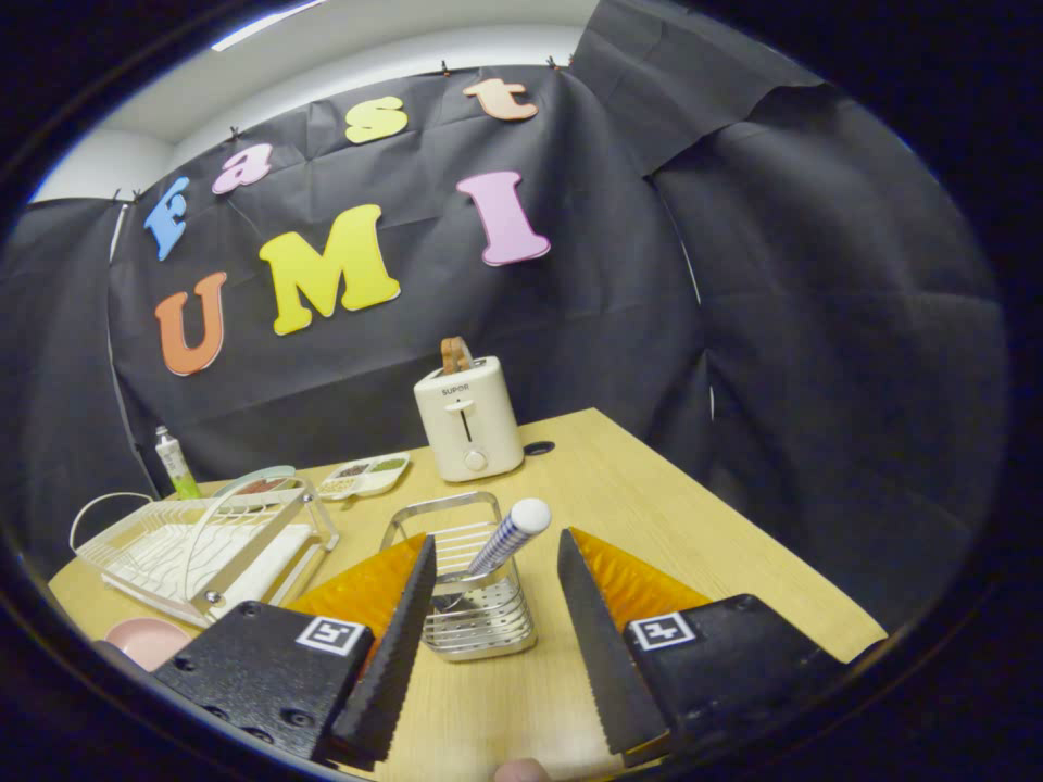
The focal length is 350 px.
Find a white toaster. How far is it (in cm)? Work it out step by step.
Position in the image: (465, 403)
Endpoints: (426, 433), (512, 409)
Size in the image = sqrt((512 - 426)^2 + (433 - 409)^2) = 89 px
Real size: about 11.6 cm
Distance from the camera = focal length * real size / size in the image = 350 * 11.6 / 89 = 45.6 cm
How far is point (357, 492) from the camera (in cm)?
48.1
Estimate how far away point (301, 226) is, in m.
0.671
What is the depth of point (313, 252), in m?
0.685
